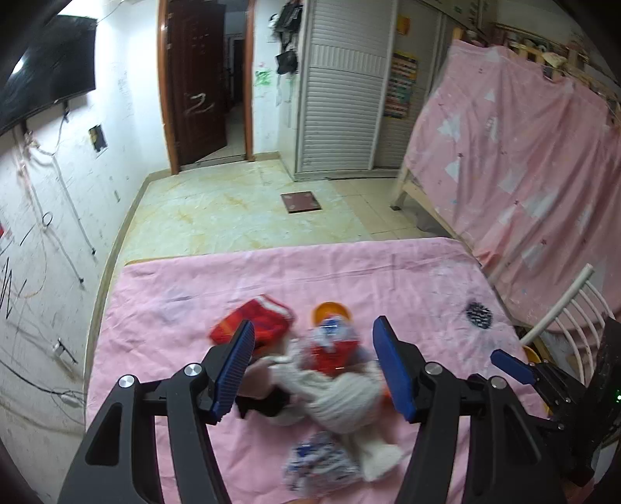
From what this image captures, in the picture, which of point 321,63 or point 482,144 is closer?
point 482,144

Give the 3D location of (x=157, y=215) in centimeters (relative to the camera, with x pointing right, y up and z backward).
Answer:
(-122.9, 39.0, -158.1)

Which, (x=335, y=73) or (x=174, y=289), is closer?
(x=174, y=289)

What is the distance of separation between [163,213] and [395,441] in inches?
78.12

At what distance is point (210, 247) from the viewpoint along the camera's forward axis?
138.5 centimetres

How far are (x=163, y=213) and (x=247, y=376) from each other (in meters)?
1.91

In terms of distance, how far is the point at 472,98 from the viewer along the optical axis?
3.024 ft

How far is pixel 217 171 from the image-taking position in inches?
83.58

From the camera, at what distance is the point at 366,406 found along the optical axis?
0.14 m

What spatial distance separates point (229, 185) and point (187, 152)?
793 millimetres

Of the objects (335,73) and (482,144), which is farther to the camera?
(335,73)

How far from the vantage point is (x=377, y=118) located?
1.76 m

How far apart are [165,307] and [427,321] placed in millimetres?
323

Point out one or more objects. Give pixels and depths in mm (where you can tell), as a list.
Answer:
- white chair [563,299]
- cream knitted cloth [342,399]: 141 mm
- red snack bag [256,324]
- orange bowl [330,310]

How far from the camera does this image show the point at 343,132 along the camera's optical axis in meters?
1.79

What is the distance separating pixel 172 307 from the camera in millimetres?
249

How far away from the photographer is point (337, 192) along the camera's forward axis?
1947 millimetres

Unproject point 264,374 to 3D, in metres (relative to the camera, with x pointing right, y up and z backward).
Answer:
(-0.034, -0.078, -0.153)
